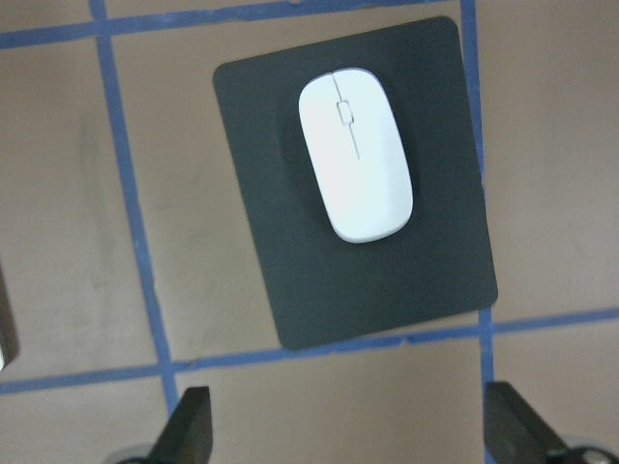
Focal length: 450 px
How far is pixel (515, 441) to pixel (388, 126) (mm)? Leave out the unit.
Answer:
209
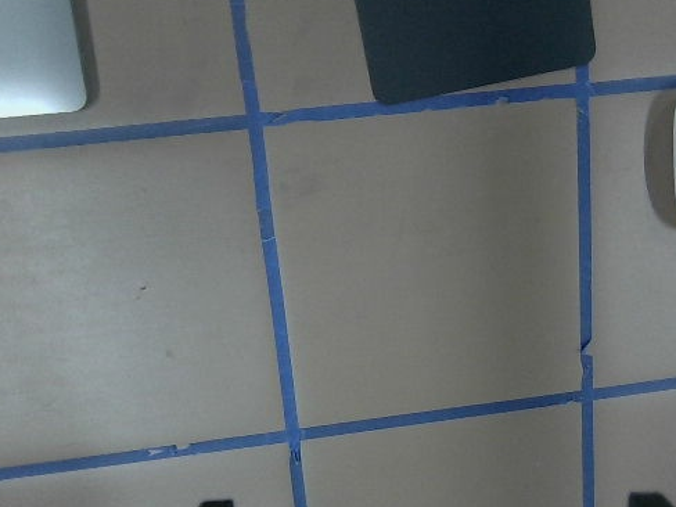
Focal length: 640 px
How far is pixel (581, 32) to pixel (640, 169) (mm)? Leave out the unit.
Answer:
112
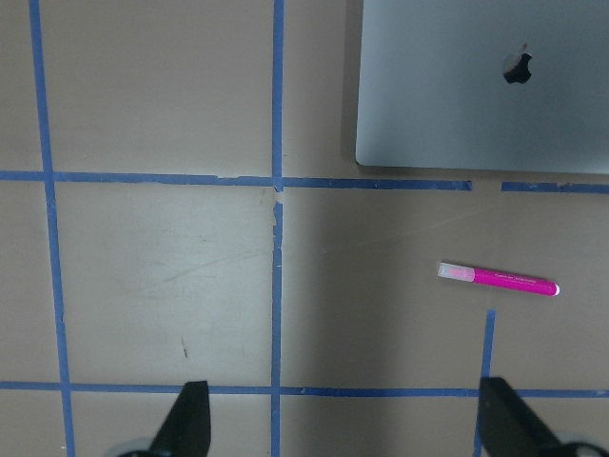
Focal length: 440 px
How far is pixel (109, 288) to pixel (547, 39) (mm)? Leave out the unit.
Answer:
528
